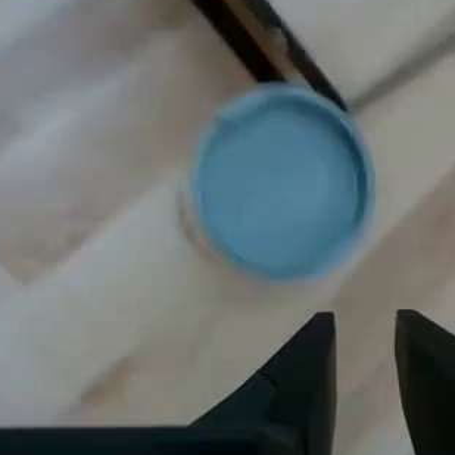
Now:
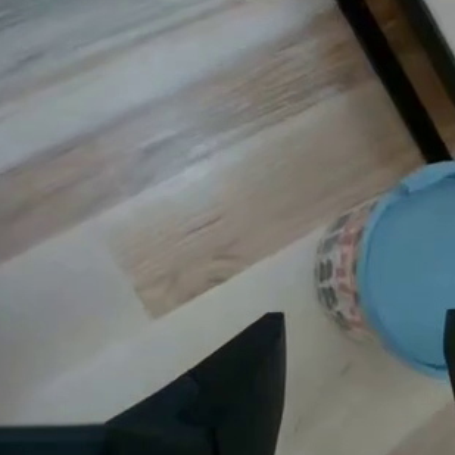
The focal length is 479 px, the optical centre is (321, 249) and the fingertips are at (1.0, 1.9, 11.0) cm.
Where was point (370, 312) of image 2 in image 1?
[213, 238]
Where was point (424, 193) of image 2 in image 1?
[249, 121]
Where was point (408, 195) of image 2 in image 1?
[232, 126]
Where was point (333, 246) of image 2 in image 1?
[182, 186]
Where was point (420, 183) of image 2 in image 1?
[240, 112]
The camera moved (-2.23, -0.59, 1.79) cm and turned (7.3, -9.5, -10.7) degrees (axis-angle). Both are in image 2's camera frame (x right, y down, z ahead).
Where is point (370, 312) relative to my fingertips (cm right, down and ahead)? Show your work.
Same point in image 1: (213, 238)
Lens distortion: small
With the camera's turn undone = (213, 238) rotated by (-7.3, 9.5, 10.7) degrees = (292, 286)
Disparity in x = 292 − 370 = -78 px
Pixels from centre = 292 − 321 = -29 px
Depth = (focal length × move right − pixels from centre × move ahead) / disparity = (479 × (-2.23) − (-29) × 1.79) / (-78) = (-1068.17 − (-51.91)) / (-78) = -1016.26 / (-78) = 13.0 cm
Right of the camera = (x − centre x) × depth / focal length = (370 − 321) × 13.0 / 479 = 1.3 cm
Down from the camera = (y − centre y) × depth / focal length = (312 − 249) × 13.0 / 479 = 1.7 cm
From the fingertips = (right, down, depth) − fingertips = (1.3, 1.7, 13.0) − (1.0, 1.9, 11.0) = (0.3, -0.2, 2.0) cm
Between the fingers? no
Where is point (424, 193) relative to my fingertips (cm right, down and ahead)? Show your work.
Same point in image 1: (249, 121)
Lens distortion: small
With the camera's turn undone = (249, 121) rotated by (-7.3, 9.5, 10.7) degrees = (348, 182)
Disparity in x = 348 − 424 = -76 px
Pixels from centre = 348 − 321 = 27 px
Depth = (focal length × move right − pixels from centre × move ahead) / disparity = (479 × (-2.23) − 27 × 1.79) / (-76) = (-1068.17 − 48.33) / (-76) = -1116.5 / (-76) = 14.7 cm
Right of the camera = (x − centre x) × depth / focal length = (424 − 321) × 14.7 / 479 = 3.2 cm
Down from the camera = (y − centre y) × depth / focal length = (193 − 249) × 14.7 / 479 = -1.7 cm
From the fingertips = (right, down, depth) − fingertips = (3.2, -1.7, 14.7) − (1.0, 1.9, 11.0) = (2.2, -3.6, 3.7) cm
Between the fingers? no
